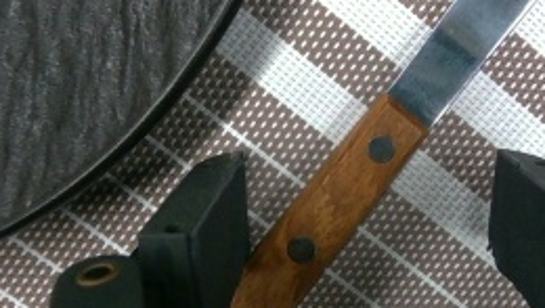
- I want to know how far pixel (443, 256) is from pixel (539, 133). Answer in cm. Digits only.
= 3.9
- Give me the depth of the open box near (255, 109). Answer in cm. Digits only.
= no open box in view
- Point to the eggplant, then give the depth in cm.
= no eggplant in view
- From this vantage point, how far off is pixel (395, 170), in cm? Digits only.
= 9.8
